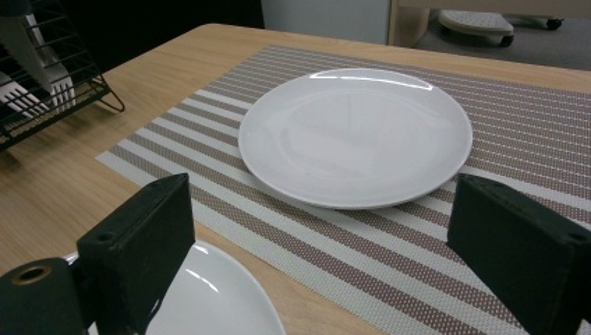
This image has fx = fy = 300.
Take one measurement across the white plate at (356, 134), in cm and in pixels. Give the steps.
Real size ≈ 19.3 cm
Edges: (239, 138), (471, 138)
Apparent size = 471 - 239 = 232 px
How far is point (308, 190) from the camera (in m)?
0.23
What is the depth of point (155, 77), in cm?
43.5
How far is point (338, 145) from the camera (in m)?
0.27
